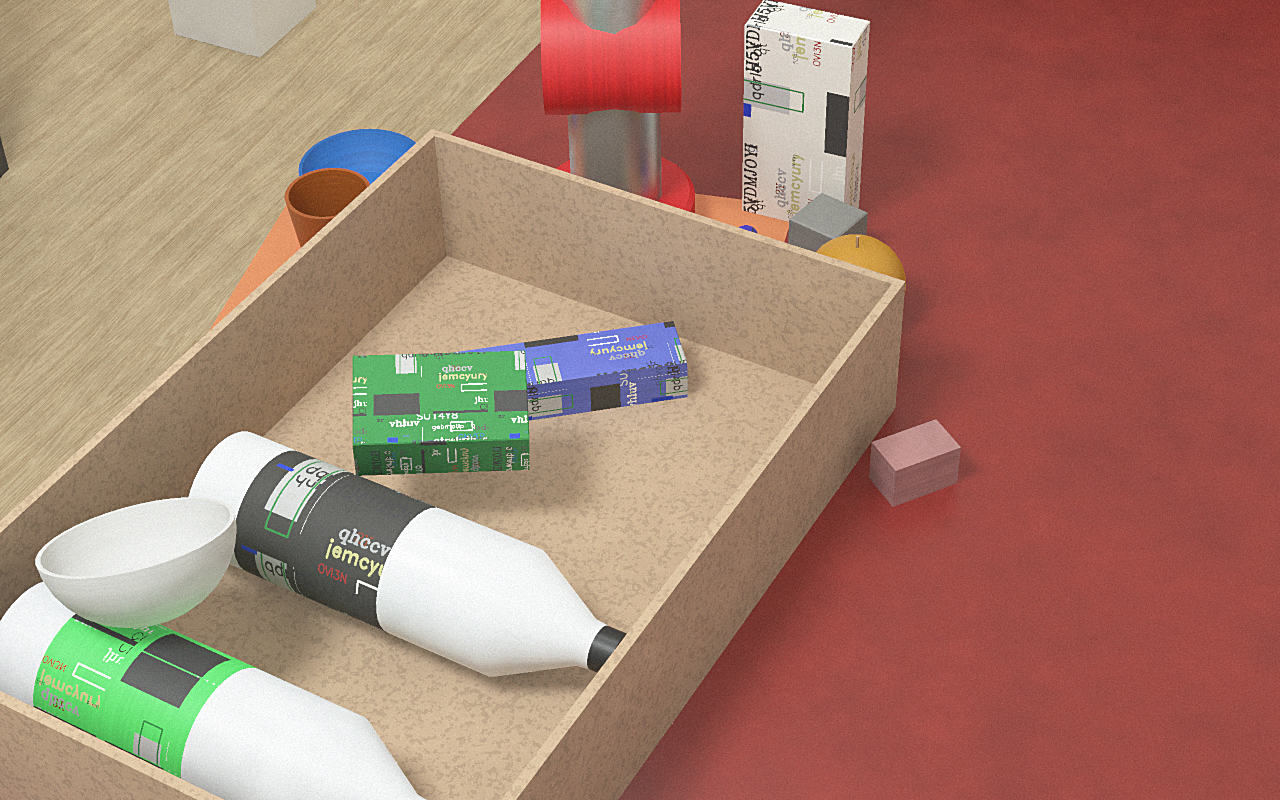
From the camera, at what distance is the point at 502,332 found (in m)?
1.653

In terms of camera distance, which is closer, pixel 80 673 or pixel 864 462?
pixel 80 673

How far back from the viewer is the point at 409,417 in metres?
1.424

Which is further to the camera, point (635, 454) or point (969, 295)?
point (969, 295)

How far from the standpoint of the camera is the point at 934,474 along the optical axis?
4.938 feet

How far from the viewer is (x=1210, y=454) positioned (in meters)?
1.540

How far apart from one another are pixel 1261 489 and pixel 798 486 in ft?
1.120

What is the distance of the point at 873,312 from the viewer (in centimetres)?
147.8

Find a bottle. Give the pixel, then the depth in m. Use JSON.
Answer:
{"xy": [400, 562], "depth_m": 1.360}

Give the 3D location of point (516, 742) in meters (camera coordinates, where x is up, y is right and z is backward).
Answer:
(-0.216, -0.078, -1.351)

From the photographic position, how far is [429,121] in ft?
10.372

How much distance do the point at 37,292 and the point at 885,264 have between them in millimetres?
1614

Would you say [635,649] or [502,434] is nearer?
[635,649]

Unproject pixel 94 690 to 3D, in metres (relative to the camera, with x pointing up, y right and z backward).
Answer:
(-0.175, -0.329, -1.290)

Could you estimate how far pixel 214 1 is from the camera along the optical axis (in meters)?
3.263

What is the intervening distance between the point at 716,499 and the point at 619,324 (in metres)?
0.207

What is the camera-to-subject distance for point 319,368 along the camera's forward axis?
1608 millimetres

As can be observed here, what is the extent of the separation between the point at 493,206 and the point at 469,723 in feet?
1.527
